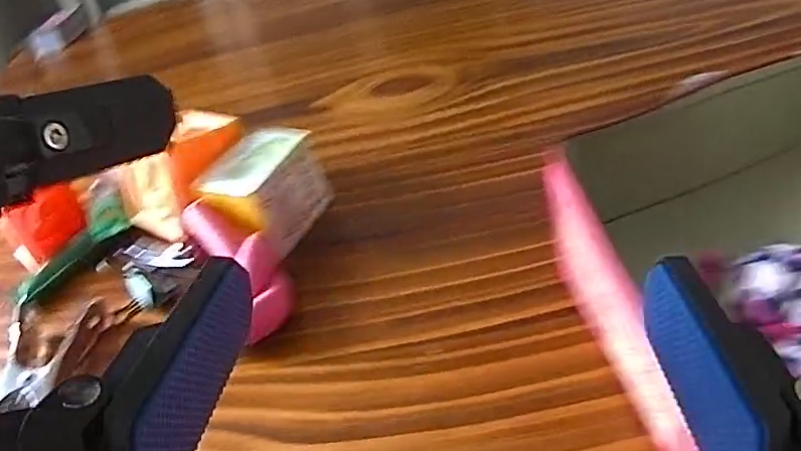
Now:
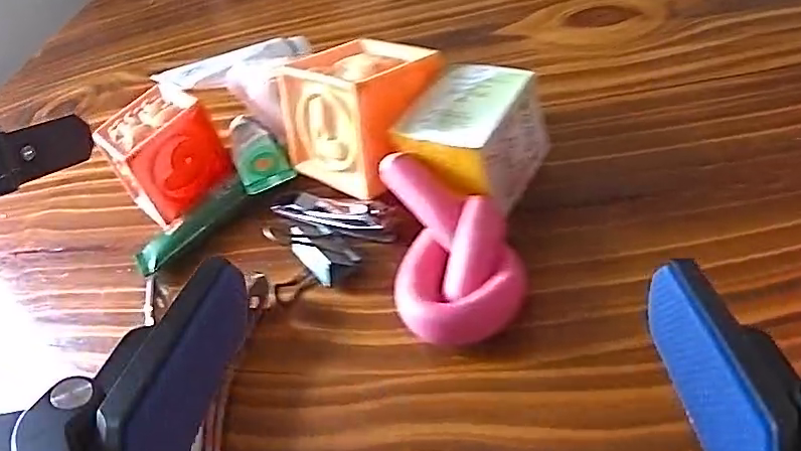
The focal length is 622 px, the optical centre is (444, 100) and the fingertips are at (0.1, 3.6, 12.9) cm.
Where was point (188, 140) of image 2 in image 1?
[52, 198]
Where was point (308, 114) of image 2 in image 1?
[135, 172]
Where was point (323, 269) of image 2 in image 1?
[146, 296]
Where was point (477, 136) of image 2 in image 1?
[252, 184]
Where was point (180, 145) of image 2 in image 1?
[46, 202]
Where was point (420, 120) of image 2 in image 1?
[214, 174]
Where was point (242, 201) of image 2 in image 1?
[92, 247]
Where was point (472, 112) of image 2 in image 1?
[253, 166]
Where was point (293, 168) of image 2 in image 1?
[128, 219]
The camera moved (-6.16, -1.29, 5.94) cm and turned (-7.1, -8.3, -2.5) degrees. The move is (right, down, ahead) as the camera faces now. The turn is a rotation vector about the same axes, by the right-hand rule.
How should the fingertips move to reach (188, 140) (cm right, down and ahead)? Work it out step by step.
Match in image 1: (52, 198)
Lens distortion: too large to triangulate
Estimated depth ≈ 30.0 cm
Right of the camera ≈ -13.1 cm
Down from the camera ≈ 2.0 cm
From the fingertips = (right, down, depth) - fingertips = (-13.1, 2.0, 30.0) - (0.1, 3.6, 12.9) = (-13.2, -1.6, 17.1) cm
Would the fingertips close on that exact spot? no
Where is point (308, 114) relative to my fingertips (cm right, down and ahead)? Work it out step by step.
Match in image 1: (135, 172)
Lens distortion: too large to triangulate
Estimated depth ≈ 27.7 cm
Right of the camera = (x - centre x) * depth / focal length = (308 - 444) * 27.7 / 622 = -6.1 cm
Down from the camera = (y - centre y) * depth / focal length = (114 - 100) * 27.7 / 622 = 0.6 cm
From the fingertips = (right, down, depth) - fingertips = (-6.1, 0.6, 27.7) - (0.1, 3.6, 12.9) = (-6.2, -3.0, 14.8) cm
Would the fingertips close on that exact spot? no
